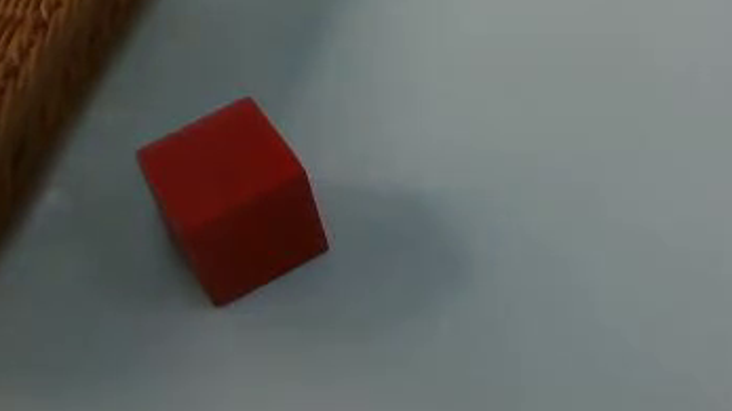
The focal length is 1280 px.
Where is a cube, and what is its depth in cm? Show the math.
Pixel: (230, 190)
Edge pixels: (197, 121), (275, 277)
Size in the image = sqrt((275 - 197)^2 + (277 - 121)^2) = 174 px
Real size ≈ 6.7 cm
Depth = focal length * real size / size in the image = 1280 * 6.7 / 174 = 49.3 cm
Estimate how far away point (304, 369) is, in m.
0.47
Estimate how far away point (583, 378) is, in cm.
45.0
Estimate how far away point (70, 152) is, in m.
0.56
